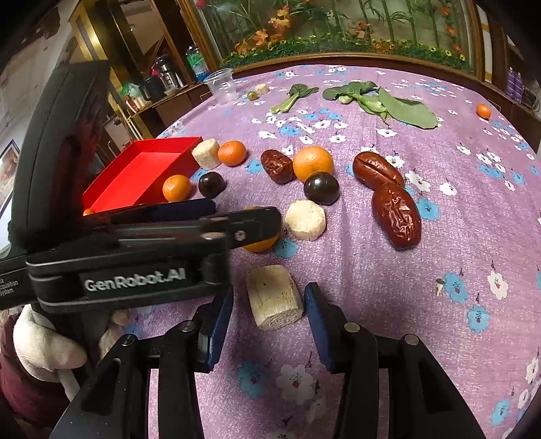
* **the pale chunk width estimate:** 1.1 inches
